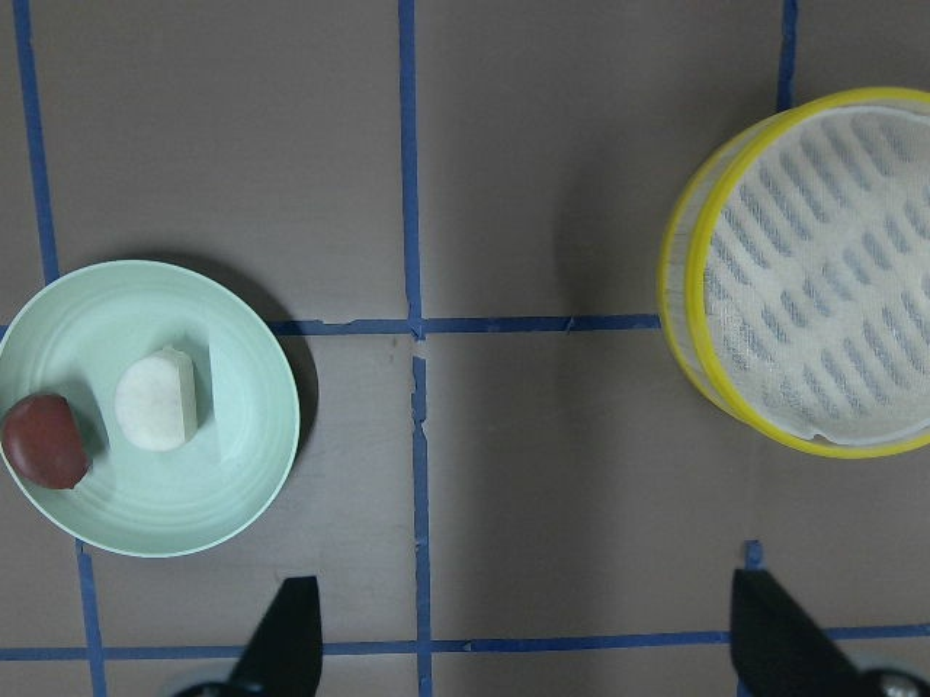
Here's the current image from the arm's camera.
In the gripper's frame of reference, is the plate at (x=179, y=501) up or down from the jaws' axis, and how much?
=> 8 cm down
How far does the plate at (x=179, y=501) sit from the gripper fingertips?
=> 38 cm
